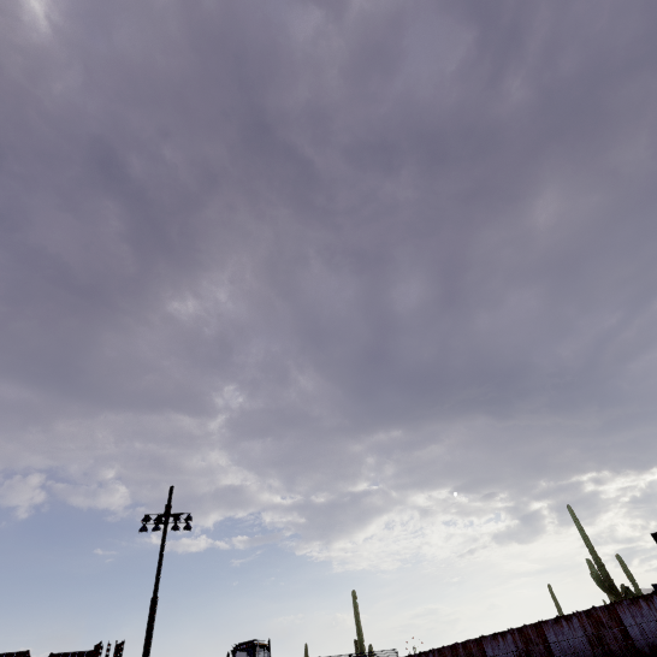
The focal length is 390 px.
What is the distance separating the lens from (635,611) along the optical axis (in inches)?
665

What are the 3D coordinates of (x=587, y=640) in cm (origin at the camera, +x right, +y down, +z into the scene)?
(1279, 1556, 1783)

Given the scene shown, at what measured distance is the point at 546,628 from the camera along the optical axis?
760 inches

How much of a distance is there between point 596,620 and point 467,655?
8175 mm

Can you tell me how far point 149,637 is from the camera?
17.4 metres

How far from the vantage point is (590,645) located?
1768 cm

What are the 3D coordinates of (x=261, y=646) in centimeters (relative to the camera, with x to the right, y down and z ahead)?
(-429, 2066, 2372)

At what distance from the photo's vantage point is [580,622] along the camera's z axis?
60.1 ft

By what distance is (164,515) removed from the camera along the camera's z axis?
2105 cm

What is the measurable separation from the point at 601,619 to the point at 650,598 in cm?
256

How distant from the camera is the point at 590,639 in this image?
16273 millimetres

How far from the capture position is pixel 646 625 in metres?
16.4

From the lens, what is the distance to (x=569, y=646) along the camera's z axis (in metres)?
18.3

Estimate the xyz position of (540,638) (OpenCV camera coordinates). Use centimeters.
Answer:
(1131, 1668, 1932)

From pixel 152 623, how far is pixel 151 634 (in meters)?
0.42
